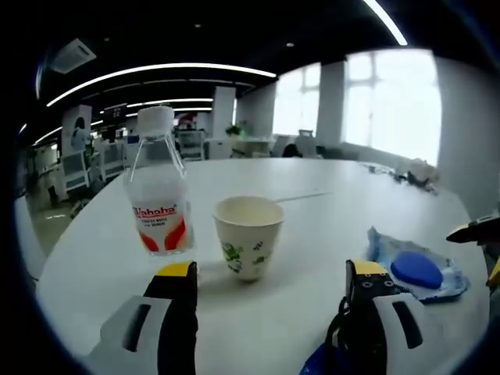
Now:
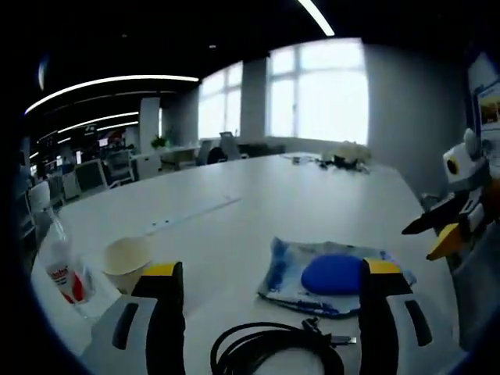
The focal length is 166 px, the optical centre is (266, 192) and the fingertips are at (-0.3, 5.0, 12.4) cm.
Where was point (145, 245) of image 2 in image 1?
[275, 205]
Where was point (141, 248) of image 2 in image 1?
[271, 207]
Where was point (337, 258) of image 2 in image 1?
[416, 255]
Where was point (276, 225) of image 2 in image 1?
[357, 223]
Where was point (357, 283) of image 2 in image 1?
[431, 278]
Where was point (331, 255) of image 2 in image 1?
[411, 253]
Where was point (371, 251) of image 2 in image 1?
[440, 257]
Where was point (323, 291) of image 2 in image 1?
[408, 279]
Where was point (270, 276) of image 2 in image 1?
[369, 258]
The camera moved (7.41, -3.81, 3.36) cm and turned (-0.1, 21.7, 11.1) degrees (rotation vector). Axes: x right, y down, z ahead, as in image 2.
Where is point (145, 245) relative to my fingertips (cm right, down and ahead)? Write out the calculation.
Same point in image 1: (275, 205)
Lens distortion: too large to triangulate
Estimated depth ≈ 13.9 cm
Right of the camera ≈ -13.3 cm
Down from the camera ≈ 5.8 cm
From the fingertips = (right, down, depth) − fingertips = (-13.3, 5.8, 13.9) − (-0.3, 5.0, 12.4) = (-13.0, 0.8, 1.5) cm
Is that point where the fingertips would close? no
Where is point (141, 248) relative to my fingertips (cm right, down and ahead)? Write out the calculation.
Same point in image 1: (271, 207)
Lens distortion: too large to triangulate
Estimated depth ≈ 13.5 cm
Right of the camera ≈ -13.6 cm
Down from the camera ≈ 6.0 cm
From the fingertips = (right, down, depth) − fingertips = (-13.6, 6.0, 13.5) − (-0.3, 5.0, 12.4) = (-13.3, 1.0, 1.1) cm
Is that point where the fingertips would close? no
